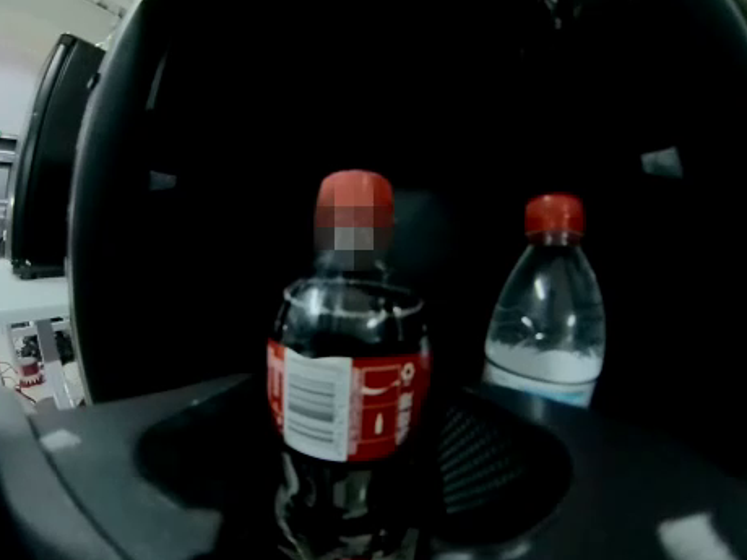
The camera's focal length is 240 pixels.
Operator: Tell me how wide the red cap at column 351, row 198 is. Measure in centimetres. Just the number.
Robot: 2.7
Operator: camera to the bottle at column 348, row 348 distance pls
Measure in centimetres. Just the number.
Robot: 6.5
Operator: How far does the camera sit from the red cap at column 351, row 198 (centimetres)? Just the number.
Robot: 8.4
